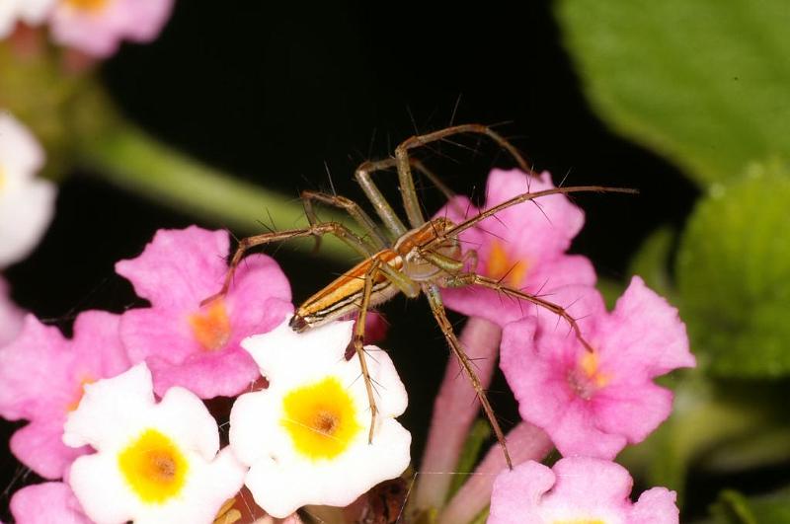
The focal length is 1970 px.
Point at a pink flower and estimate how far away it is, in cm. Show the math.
Pixel: (599, 375)
Endpoints: (518, 407), (684, 330)
Span in pixels = sqrt((684 - 518)**2 + (407 - 330)**2) = 183 px
True span ~ 1.0 cm
Distance = focal length * true span / span in pixels = 1970 * 1.0 / 183 = 10.8 cm
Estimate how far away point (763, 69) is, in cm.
14.9
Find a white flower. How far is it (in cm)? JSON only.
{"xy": [317, 421], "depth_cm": 10.6}
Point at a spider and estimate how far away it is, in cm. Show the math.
Pixel: (405, 258)
Endpoints: (227, 272), (630, 189)
Span in pixels = sqrt((630 - 227)**2 + (272 - 189)**2) = 411 px
True span ~ 2.4 cm
Distance = focal length * true span / span in pixels = 1970 * 2.4 / 411 = 11.5 cm
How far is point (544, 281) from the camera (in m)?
0.12
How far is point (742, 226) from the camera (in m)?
0.14
